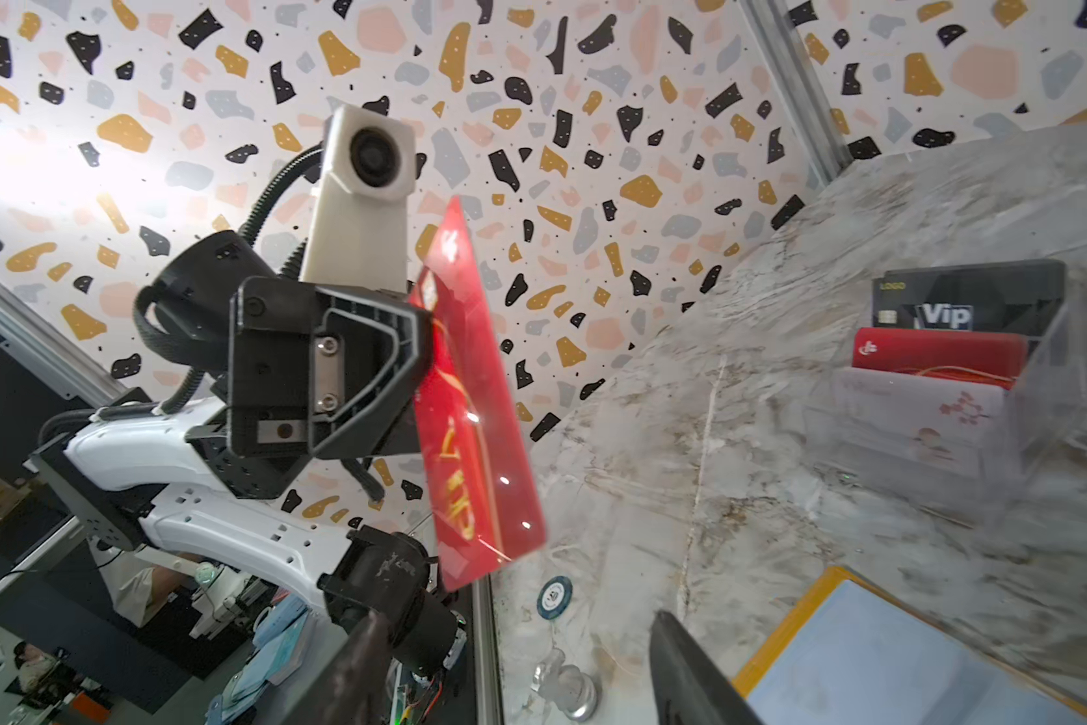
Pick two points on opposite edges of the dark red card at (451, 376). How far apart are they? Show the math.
Physical span ≈ 8.6 cm
Edge pixels: (424, 263), (497, 568)
Apparent span = √((497 - 424)² + (568 - 263)²) = 314 px
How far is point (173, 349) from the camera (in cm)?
24.6
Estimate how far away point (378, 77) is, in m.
0.59
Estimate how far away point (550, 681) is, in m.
0.30
